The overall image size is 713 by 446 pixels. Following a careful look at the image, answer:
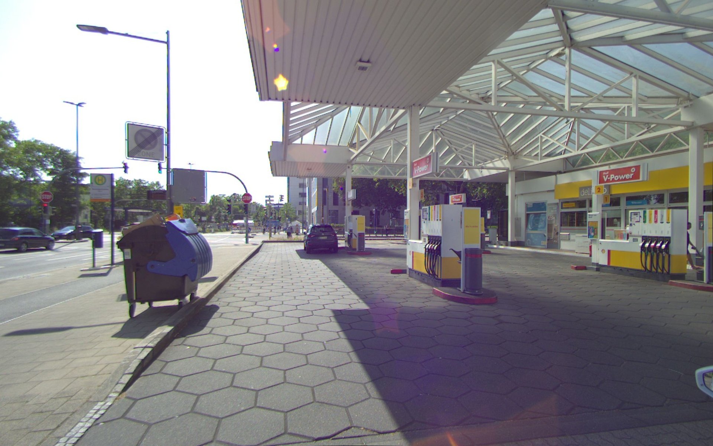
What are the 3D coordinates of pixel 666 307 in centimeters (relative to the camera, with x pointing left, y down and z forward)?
(-562, 144, 670)

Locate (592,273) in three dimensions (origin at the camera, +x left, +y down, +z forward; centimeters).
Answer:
(-688, 134, 1076)

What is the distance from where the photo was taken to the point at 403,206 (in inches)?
441

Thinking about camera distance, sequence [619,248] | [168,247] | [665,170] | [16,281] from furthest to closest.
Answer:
[665,170]
[619,248]
[16,281]
[168,247]

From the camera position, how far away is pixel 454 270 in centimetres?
866

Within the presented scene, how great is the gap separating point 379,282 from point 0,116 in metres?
79.9

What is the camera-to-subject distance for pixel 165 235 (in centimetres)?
594

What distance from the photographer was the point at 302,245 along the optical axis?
71.5 ft

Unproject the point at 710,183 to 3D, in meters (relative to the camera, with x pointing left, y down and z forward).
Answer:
(-13.20, -1.54, 13.75)

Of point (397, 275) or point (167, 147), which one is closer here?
point (397, 275)

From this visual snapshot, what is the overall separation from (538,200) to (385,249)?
10933mm

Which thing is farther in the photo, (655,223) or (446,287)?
(655,223)

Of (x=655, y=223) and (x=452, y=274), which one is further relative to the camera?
(x=655, y=223)

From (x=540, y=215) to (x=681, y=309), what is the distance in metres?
17.2

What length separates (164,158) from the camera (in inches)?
453

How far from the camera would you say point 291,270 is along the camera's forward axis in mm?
10588

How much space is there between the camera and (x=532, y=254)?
16302 mm

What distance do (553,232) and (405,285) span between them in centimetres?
1665

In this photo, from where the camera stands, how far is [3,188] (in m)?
55.6

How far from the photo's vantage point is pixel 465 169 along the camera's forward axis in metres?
29.3

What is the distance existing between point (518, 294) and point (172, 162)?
35.1ft

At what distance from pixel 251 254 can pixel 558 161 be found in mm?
21027

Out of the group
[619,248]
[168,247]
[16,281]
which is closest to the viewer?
[168,247]
